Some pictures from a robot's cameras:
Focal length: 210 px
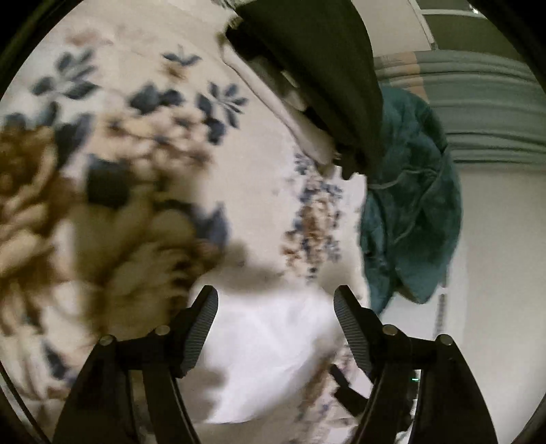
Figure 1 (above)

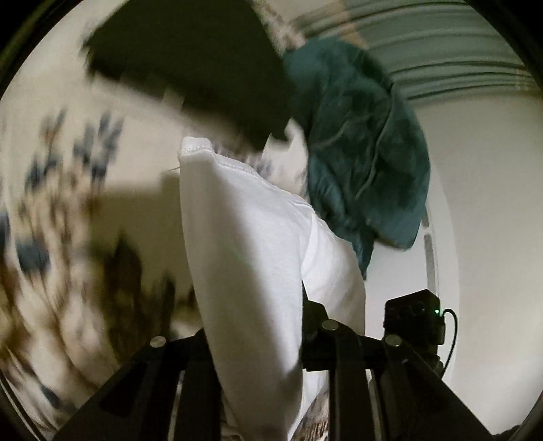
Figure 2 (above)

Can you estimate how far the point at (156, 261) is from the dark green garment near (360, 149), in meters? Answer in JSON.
{"estimate_m": 0.669}
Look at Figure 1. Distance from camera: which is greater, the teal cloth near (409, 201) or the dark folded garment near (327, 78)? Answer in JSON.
{"estimate": "teal cloth"}
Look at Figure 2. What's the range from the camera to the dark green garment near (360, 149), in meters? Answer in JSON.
{"estimate_m": 0.633}
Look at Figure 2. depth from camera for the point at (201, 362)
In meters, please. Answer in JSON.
{"estimate_m": 0.061}
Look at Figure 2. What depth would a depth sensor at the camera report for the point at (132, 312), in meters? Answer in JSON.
{"estimate_m": 0.191}
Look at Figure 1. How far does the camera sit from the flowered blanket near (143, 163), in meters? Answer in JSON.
{"estimate_m": 0.150}
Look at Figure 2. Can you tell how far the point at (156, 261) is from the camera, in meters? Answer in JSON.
{"estimate_m": 0.228}
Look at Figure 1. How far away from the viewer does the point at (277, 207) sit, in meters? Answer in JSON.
{"estimate_m": 0.297}
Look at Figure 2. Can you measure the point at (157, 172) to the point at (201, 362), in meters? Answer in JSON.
{"estimate_m": 0.249}
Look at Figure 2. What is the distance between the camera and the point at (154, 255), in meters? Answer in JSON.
{"estimate_m": 0.226}
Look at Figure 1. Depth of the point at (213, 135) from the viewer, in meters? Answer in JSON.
{"estimate_m": 0.207}
